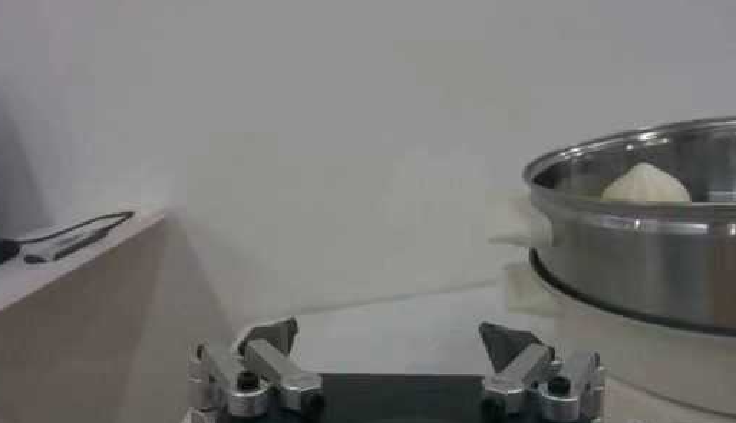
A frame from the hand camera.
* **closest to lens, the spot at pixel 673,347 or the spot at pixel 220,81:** The spot at pixel 673,347
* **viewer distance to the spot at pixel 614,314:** 28.2 cm
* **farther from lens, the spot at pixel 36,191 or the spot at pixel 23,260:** The spot at pixel 36,191
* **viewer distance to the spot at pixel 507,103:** 64.1 cm
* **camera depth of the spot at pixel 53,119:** 68.9 cm
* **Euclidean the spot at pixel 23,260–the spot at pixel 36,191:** 24.5 cm
